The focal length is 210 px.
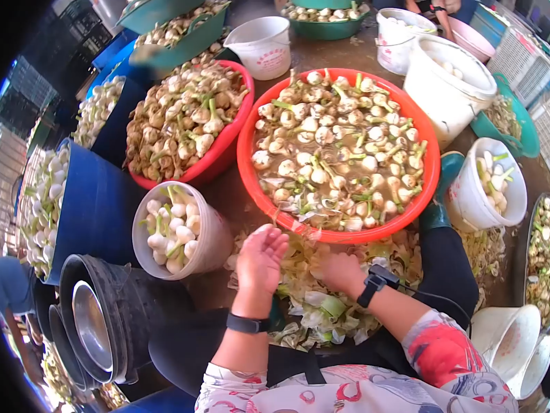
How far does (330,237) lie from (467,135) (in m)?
0.862

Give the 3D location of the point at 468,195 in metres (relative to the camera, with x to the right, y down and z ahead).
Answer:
(0.534, -0.035, 0.407)

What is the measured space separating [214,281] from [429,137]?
0.910 m

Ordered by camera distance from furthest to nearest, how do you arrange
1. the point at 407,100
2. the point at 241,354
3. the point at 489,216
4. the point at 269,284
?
the point at 407,100 → the point at 489,216 → the point at 269,284 → the point at 241,354

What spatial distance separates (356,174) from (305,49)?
0.958 meters

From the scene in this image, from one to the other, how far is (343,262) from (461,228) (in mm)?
514

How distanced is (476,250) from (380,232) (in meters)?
0.501

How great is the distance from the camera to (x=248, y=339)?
9.99 inches

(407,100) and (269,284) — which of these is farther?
(407,100)

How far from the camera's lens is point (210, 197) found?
2.550 feet

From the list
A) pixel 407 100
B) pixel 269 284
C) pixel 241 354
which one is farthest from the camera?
pixel 407 100

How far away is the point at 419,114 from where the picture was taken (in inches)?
20.14

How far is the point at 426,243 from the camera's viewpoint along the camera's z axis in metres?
0.418

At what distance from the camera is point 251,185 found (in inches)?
21.62

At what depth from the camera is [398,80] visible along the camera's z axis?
82.0cm

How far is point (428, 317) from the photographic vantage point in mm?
233

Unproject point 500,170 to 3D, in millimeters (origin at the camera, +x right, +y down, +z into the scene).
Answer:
(727, -124, 381)

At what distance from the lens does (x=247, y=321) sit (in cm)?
26.5

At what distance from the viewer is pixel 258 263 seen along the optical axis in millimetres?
300

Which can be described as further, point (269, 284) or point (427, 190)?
point (427, 190)

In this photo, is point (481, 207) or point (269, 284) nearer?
point (269, 284)

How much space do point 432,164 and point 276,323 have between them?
640mm

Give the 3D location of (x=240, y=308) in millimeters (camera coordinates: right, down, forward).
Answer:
(-53, 145, 278)
